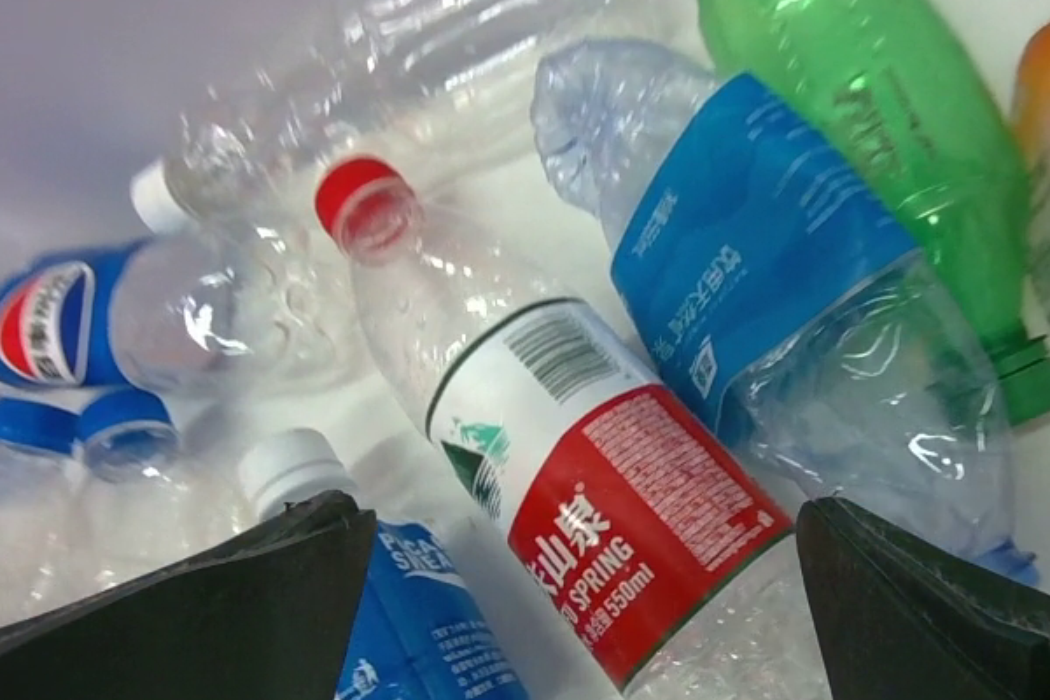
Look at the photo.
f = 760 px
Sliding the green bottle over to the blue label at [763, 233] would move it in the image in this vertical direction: down.
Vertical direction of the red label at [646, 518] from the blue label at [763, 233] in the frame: down
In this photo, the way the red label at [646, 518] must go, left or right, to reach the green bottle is right.
